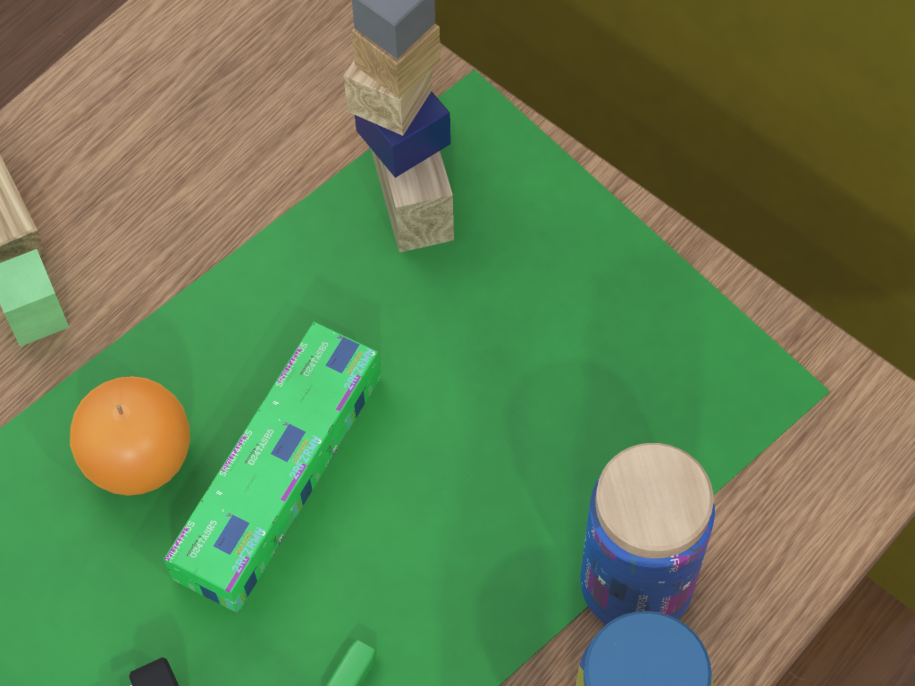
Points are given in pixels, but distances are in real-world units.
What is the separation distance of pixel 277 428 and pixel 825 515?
1.108ft

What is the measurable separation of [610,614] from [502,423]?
150 millimetres

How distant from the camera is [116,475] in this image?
113.5 centimetres

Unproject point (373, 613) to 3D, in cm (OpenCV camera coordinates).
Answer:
(-5.0, 16.1, 114.5)

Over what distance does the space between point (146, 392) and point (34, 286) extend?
0.375 feet

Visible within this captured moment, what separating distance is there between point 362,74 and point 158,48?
23.5 cm

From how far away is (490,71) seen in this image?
170.4 cm

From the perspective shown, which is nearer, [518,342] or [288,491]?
[288,491]

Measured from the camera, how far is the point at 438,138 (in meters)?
1.209

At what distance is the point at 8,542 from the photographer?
45.98 inches

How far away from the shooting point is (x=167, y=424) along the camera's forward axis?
1140mm

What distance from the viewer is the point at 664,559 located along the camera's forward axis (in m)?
1.028

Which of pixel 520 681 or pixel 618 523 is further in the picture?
pixel 520 681

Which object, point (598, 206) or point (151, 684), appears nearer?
point (151, 684)

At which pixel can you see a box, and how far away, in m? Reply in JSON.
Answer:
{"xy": [273, 467], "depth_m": 1.148}

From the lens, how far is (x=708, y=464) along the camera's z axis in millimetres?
1186

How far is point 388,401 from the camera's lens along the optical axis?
1.208 m

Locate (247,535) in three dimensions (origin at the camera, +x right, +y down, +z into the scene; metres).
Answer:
(-0.123, 0.113, 1.128)
